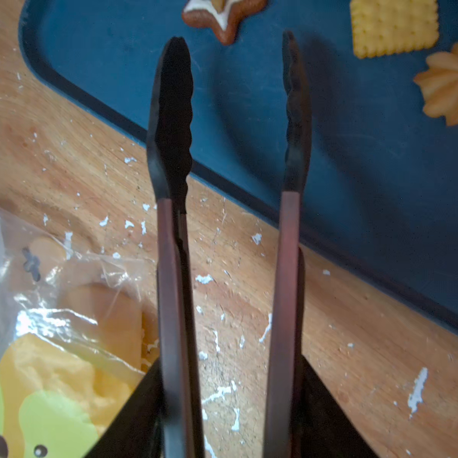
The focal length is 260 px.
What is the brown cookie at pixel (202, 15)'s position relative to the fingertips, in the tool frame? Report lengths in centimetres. Left 1.9 centimeters, up 12.4 centimeters, forward 13.0 centimeters
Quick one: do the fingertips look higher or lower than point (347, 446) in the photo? Higher
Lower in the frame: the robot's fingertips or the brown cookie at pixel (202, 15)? The robot's fingertips
